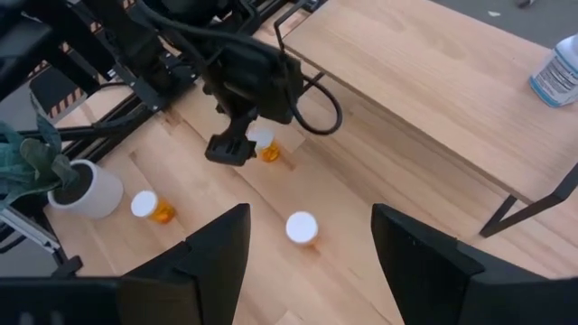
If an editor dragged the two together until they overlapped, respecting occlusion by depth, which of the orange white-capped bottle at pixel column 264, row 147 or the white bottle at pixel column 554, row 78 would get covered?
the orange white-capped bottle

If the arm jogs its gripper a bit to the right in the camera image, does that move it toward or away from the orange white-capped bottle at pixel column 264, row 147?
away from

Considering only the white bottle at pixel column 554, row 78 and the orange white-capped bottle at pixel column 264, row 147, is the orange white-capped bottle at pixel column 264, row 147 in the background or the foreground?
the background

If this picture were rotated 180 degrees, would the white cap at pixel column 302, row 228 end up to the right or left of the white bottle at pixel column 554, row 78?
right

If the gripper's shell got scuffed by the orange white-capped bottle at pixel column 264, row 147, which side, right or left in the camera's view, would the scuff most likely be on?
left

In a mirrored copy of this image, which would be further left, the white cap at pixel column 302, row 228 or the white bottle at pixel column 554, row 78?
the white bottle

